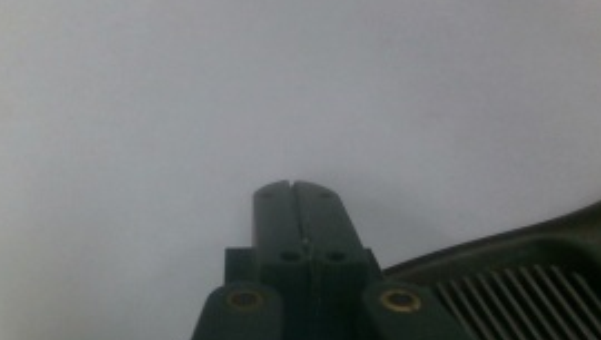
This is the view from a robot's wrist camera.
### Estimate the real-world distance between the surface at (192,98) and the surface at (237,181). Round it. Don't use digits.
One inch

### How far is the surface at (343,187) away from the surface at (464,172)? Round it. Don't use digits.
One inch

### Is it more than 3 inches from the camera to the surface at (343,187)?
Yes

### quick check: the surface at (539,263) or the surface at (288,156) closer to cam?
The surface at (539,263)

